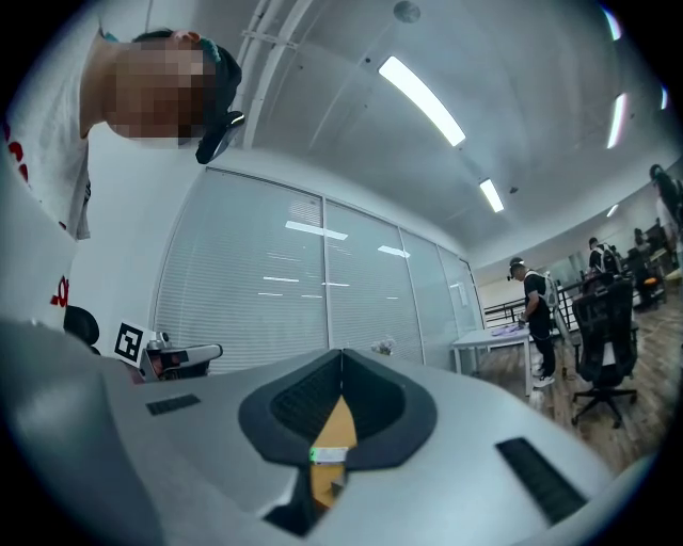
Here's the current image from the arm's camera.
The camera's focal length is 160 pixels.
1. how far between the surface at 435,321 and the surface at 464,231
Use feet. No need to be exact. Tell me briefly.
Somewhere around 9 ft.
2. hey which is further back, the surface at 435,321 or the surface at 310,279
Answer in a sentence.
The surface at 435,321 is the farther one.
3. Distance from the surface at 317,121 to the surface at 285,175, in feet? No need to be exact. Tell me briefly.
About 3 ft apart.
